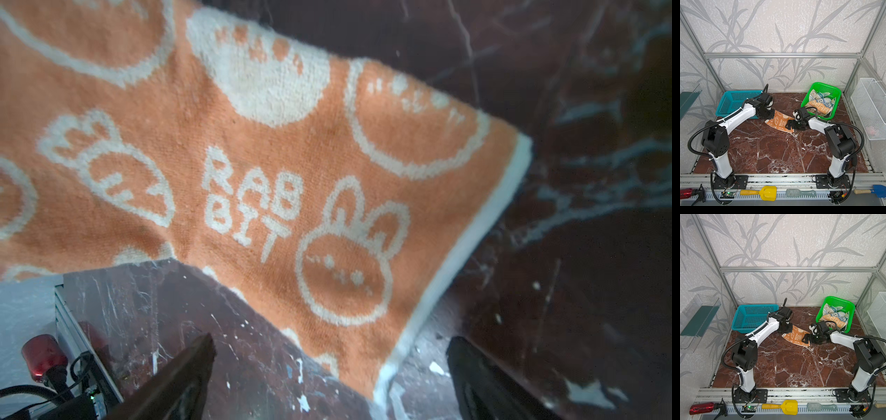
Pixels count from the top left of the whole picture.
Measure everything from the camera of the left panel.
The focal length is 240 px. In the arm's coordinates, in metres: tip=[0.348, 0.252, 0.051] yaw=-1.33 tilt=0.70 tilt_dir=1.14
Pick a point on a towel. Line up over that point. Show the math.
Towel: at (254, 163)
Going straight down, the gripper lands at: (349, 323)
Offset right in the image ≈ -0.039 m
Offset up in the image ≈ 0.070 m
Image right, in the arm's axes = (cos(yaw), sin(yaw)) = (cos(-1.33), sin(-1.33)) = (0.238, -0.971)
Image up, in the arm's axes = (-sin(yaw), cos(yaw)) = (0.971, 0.238)
Move = offset right · image right + offset up · image up = -0.039 · (0.238, -0.971) + 0.070 · (0.971, 0.238) = (0.059, 0.055) m
Target = tip + move = (0.348, 0.252) + (0.059, 0.055) = (0.407, 0.307) m
Length of the move = √(0.059² + 0.055²) = 0.081 m
Lined up already (within 0.02 m)? 0.081 ≥ 0.02, so no
